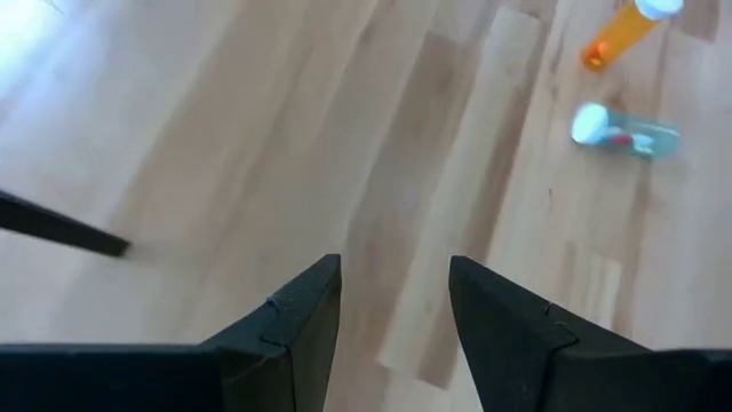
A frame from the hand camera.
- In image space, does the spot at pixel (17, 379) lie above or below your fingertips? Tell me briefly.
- In the 2D image, the spot at pixel (17, 379) is below the fingertips.
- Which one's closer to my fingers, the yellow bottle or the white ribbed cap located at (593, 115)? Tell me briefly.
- I'd say the white ribbed cap.
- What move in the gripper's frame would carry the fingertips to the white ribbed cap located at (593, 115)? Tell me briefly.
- It's 14.0 cm right, 3.1 cm up and 15.8 cm forward.
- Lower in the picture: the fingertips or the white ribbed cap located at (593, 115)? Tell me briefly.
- In the picture, the fingertips appear lower than the white ribbed cap located at (593, 115).
